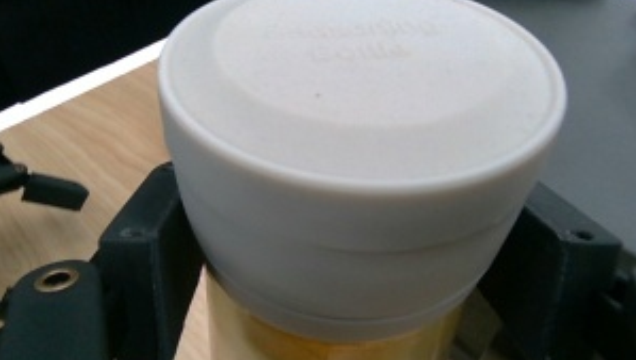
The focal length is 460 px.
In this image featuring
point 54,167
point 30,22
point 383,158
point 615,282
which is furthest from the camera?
point 30,22

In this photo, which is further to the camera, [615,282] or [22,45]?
[22,45]

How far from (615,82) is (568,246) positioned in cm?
23.3

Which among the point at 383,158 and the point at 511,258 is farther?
the point at 511,258

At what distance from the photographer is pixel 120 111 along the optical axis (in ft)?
1.342

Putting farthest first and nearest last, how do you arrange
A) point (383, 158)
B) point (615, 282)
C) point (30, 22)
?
point (30, 22), point (615, 282), point (383, 158)

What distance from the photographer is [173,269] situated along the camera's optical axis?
75 mm

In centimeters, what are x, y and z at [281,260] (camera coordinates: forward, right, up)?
(5.9, -0.5, -1.0)

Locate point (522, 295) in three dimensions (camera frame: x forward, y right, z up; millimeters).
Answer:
(81, 35, -19)

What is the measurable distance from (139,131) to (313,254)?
0.372 metres

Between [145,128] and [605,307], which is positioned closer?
[605,307]

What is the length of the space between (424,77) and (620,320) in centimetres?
4.5

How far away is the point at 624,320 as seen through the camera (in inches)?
2.67

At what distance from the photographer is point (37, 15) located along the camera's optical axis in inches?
38.44

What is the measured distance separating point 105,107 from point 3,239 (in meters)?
0.153

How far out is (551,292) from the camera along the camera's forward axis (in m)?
0.073

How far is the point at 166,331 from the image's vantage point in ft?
0.236

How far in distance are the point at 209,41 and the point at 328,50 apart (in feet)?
0.056

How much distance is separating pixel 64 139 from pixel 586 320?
407 millimetres

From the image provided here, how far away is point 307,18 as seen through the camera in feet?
0.235

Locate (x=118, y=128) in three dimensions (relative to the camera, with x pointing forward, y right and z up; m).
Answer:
(0.393, -0.175, 0.045)

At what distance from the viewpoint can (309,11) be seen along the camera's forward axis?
7.3 centimetres

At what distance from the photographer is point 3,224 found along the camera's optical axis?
31.8cm
